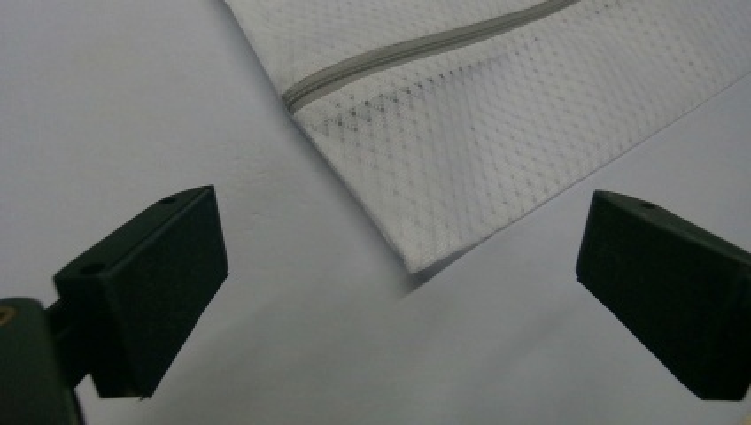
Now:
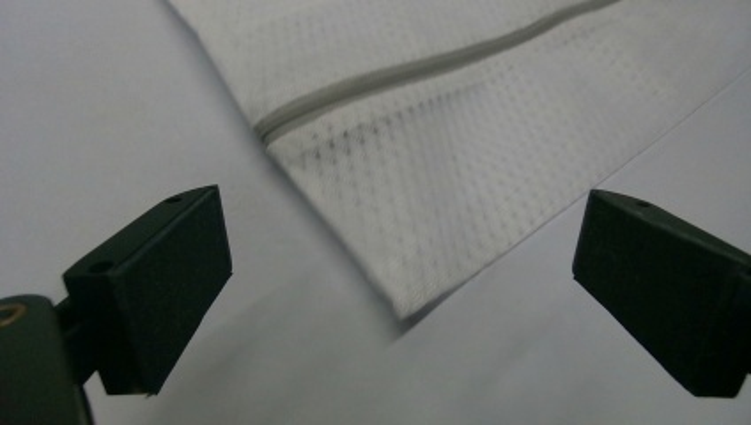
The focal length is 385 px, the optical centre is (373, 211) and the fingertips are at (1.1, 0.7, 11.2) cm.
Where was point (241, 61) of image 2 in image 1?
[270, 34]
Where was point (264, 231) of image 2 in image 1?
[289, 192]
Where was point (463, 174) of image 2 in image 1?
[480, 143]
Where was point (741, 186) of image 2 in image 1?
out of view
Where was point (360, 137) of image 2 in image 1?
[381, 105]
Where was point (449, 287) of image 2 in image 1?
[459, 248]
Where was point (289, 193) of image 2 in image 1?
[313, 158]
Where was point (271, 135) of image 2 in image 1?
[297, 103]
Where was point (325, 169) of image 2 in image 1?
[346, 135]
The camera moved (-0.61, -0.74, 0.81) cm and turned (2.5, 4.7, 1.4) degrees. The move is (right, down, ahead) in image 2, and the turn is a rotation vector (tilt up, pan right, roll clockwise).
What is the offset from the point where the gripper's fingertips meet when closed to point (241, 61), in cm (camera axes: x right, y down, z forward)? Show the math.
Same point in image 1: (270, 34)
Lens distortion: small
Without the rotation = (270, 34) rotated by (-2.5, -4.7, -1.4) degrees = (233, 53)
Parallax in x = 233 - 241 = -8 px, too small to triangulate
Depth ≈ 18.1 cm
Right of the camera = (x - centre x) · depth / focal length = (241 - 373) · 18.1 / 385 = -6.2 cm
Down from the camera = (y - centre y) · depth / focal length = (61 - 211) · 18.1 / 385 = -7.1 cm
Offset = (right, down, depth) - fingertips = (-6.2, -7.1, 18.1) - (1.1, 0.7, 11.2) = (-7.3, -7.8, 6.9) cm
Would the fingertips close on that exact spot? no
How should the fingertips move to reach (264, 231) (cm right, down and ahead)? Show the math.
Same point in image 1: (289, 192)
Lens distortion: small
Without the rotation = (289, 192) rotated by (-2.5, -4.7, -1.4) degrees = (255, 211)
Parallax in y = 211 - 231 = -20 px
Pixels from centre = 211 - 211 = 0 px
Depth = (focal length · move down - pixels from centre · move ahead) / parallax = (385 · (-0.74) - 0 · 0.81) / (-20) = (-284.9 - 0) / (-20) = -284.9 / (-20) = 14.2 cm
Right of the camera = (x - centre x) · depth / focal length = (264 - 373) · 14.2 / 385 = -4.0 cm
Down from the camera = (y - centre y) · depth / focal length = (231 - 211) · 14.2 / 385 = 0.7 cm
Offset = (right, down, depth) - fingertips = (-4.0, 0.7, 14.2) - (1.1, 0.7, 11.2) = (-5.1, 0.0, 3.0) cm
Would the fingertips close on that exact spot? no
